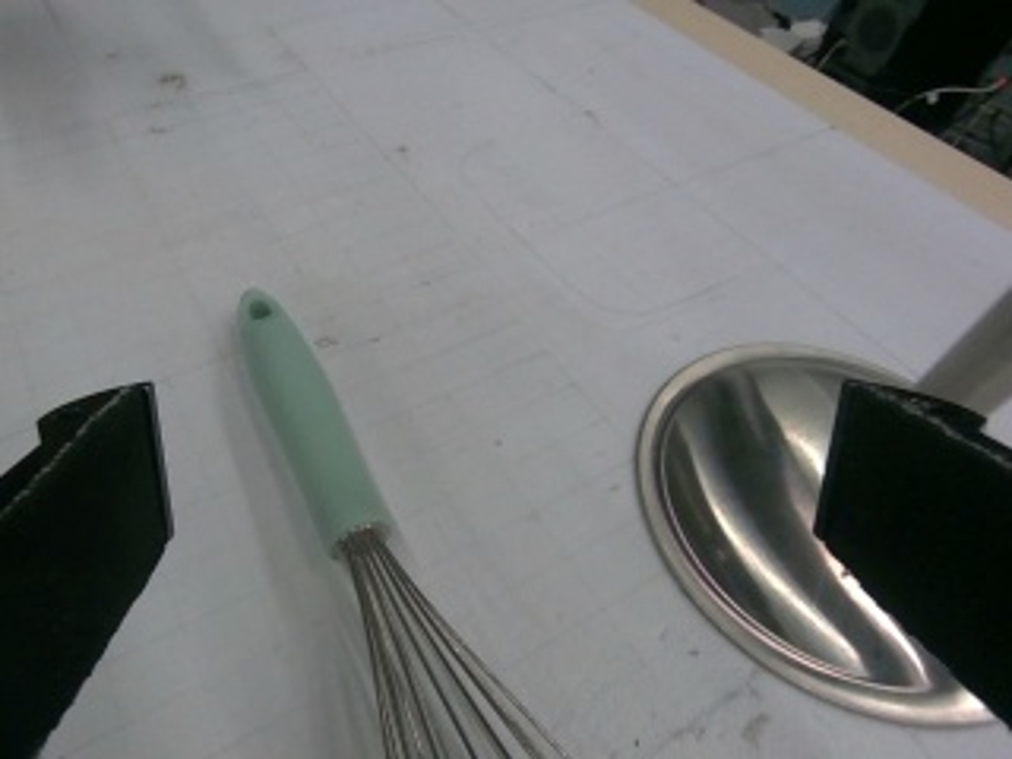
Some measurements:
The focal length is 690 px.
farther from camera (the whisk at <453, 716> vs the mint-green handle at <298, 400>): the mint-green handle
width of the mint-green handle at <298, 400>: 2 cm
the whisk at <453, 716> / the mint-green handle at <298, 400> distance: 11 cm
